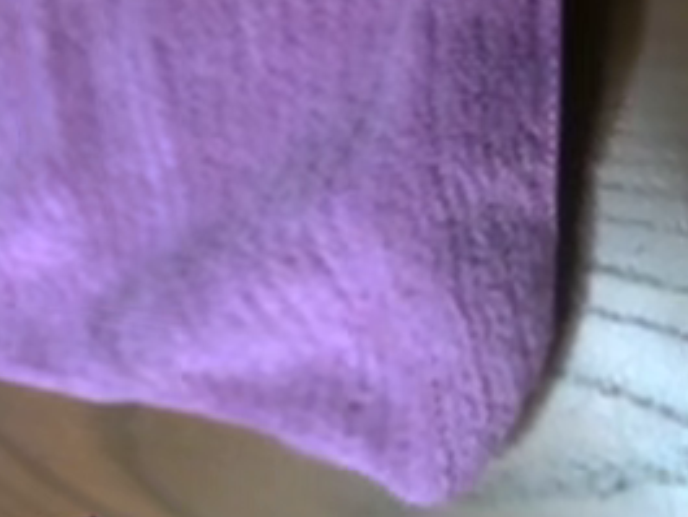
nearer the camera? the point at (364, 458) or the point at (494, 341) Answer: The point at (494, 341)
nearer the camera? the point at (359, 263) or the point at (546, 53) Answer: The point at (546, 53)
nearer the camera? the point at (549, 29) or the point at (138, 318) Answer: The point at (549, 29)
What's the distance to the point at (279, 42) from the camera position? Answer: 18.2 cm
